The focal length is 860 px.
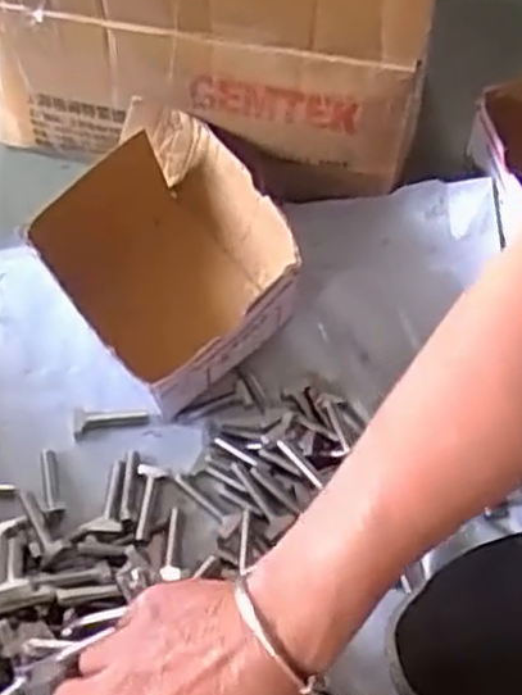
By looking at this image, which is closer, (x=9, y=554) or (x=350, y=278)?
(x=9, y=554)

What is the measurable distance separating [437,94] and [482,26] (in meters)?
0.082

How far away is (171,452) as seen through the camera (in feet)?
2.031

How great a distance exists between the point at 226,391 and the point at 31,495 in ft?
0.498

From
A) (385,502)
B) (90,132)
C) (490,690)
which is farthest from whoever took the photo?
(90,132)

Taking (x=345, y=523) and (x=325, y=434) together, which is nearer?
(x=345, y=523)

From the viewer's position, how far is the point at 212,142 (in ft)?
2.069

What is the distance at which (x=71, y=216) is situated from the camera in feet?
2.013

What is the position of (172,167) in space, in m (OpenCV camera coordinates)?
(-0.071, -0.145, 0.674)

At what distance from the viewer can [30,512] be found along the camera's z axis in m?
0.583

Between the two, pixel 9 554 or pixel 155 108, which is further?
pixel 155 108

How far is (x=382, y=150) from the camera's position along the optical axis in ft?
2.081

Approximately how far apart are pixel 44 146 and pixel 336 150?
0.256 metres

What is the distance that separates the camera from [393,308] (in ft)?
2.214

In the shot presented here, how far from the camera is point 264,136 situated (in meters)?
0.641

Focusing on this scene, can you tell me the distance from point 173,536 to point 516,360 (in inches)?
11.72

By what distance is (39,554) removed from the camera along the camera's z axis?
1.854ft

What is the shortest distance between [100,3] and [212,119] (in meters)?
0.120

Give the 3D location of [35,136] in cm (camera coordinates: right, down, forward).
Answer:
(-19.2, -17.8, 70.5)

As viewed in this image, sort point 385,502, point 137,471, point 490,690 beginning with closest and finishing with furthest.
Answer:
point 385,502 → point 490,690 → point 137,471

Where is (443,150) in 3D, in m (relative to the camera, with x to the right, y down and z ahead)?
(0.190, -0.205, 0.877)

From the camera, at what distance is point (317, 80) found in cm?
58.2

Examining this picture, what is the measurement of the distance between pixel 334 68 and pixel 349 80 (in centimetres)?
1.5
